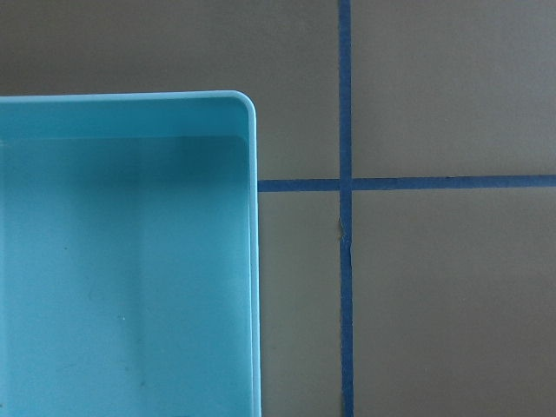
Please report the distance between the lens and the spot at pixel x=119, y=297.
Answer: The z-distance from the camera to the spot at pixel x=119, y=297 is 34.4 centimeters.
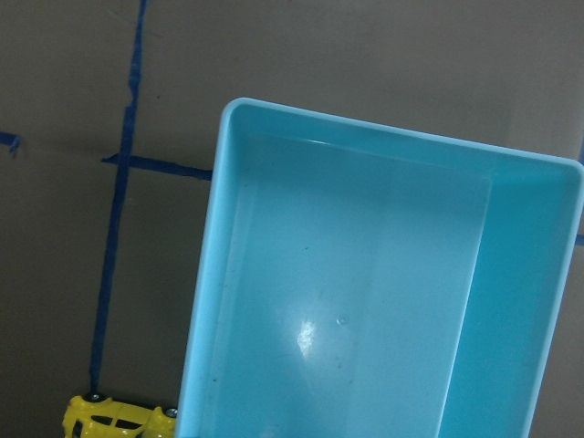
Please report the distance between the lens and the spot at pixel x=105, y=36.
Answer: The z-distance from the camera to the spot at pixel x=105, y=36 is 35.4 centimeters.
